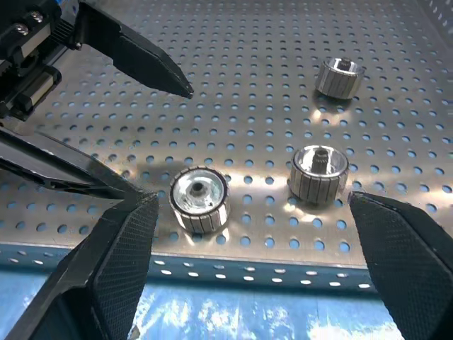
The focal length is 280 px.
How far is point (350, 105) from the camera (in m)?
0.252
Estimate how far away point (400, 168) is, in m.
0.210
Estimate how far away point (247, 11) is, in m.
0.361
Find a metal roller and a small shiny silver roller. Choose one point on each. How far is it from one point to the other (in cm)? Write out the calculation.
Metal roller: pixel (199, 189), depth ≈ 17.0 cm
Small shiny silver roller: pixel (340, 76), depth ≈ 22.7 cm
Gap in the image plane ≈ 14.2 cm
Depth gap = 22.7 - 17.0 = 5.7 cm
Total distance = sqrt(gap in the image plane^2 + depth gap^2) = sqrt(14.2^2 + 5.7^2) = 15.3 cm
